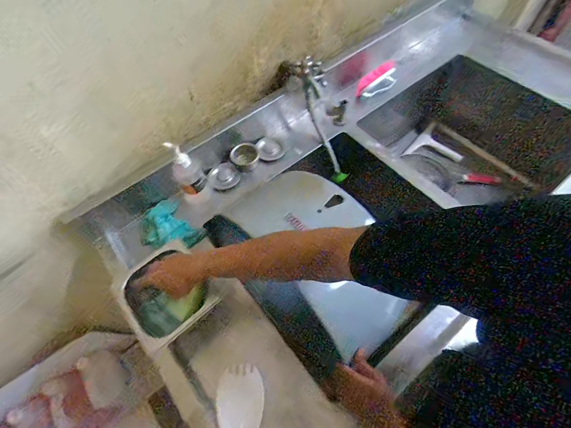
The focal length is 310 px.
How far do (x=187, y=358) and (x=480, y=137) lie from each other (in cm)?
117.3

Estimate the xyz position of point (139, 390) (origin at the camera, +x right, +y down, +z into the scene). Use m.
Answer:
(-0.602, 0.730, 1.281)

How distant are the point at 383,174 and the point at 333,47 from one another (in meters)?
0.42

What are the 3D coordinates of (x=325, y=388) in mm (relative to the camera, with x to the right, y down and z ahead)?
(73, 320, 569)

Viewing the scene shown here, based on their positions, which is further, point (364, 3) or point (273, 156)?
point (273, 156)

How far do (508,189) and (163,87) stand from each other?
1.12m

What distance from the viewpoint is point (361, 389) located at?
0.55 meters

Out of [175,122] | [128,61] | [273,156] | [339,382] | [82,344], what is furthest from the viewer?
[82,344]

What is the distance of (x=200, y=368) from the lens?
2.007 feet

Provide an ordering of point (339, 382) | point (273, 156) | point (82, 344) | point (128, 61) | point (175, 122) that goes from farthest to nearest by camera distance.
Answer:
point (82, 344) → point (273, 156) → point (175, 122) → point (128, 61) → point (339, 382)

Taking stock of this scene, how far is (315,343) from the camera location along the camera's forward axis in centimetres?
57.8

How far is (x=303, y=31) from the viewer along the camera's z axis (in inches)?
35.99

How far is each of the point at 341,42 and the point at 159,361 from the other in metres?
0.94

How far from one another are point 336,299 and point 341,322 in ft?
0.14

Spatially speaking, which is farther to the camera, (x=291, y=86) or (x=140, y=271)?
(x=291, y=86)

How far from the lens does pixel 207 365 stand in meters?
0.61

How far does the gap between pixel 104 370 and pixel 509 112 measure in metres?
1.70

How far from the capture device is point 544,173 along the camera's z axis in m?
1.07

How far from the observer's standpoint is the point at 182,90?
0.73m

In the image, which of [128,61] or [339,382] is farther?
[128,61]

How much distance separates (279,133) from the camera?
932 mm

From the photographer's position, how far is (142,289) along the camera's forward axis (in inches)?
23.02

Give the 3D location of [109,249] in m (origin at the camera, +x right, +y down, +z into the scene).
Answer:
(-0.435, 0.088, 0.770)
